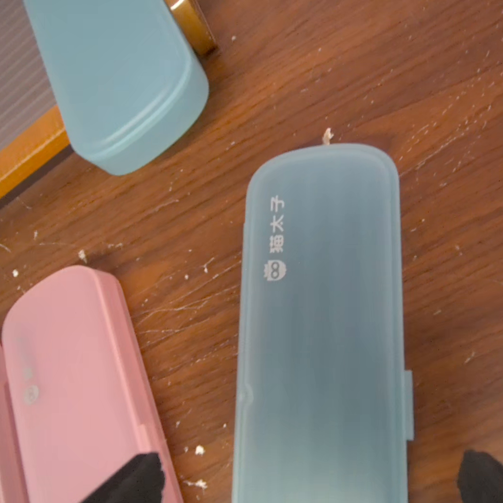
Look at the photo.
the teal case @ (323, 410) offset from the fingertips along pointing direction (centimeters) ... 3.6
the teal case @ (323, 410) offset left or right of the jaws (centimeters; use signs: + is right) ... +1.0
